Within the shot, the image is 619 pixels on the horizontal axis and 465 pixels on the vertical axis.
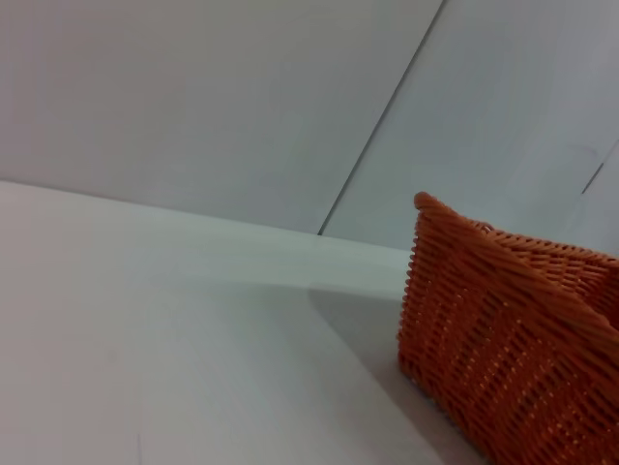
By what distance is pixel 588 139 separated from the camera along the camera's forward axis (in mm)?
589

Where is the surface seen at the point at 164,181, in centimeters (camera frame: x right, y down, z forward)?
(-9.2, -3.5, 39.2)

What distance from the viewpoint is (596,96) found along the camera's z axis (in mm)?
557

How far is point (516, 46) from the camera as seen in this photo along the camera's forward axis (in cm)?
47.7

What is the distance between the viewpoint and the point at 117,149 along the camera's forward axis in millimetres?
363

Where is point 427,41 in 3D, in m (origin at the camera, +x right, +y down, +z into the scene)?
(0.092, -0.142, 0.435)

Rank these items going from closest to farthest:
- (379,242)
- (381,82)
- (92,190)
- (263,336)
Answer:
(263,336), (92,190), (381,82), (379,242)

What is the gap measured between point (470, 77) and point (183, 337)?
325 mm

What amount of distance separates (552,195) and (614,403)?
1.372ft

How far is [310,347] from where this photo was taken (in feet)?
1.06

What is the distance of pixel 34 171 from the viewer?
344 mm

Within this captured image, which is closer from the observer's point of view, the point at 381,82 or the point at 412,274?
the point at 412,274

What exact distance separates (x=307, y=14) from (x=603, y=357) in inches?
10.42

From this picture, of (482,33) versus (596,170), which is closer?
(482,33)

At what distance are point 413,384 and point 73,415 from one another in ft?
0.64

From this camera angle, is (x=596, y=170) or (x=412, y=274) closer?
(x=412, y=274)

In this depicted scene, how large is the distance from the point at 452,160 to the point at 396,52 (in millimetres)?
128

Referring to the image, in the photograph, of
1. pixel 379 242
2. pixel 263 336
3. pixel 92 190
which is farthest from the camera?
pixel 379 242

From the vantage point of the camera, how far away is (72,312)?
25.5 centimetres

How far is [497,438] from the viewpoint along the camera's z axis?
0.28 metres

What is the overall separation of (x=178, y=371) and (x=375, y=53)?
273 mm

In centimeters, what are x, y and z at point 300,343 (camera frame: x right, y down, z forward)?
(-0.1, 5.9, 32.0)

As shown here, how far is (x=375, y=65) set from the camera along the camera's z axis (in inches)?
16.75
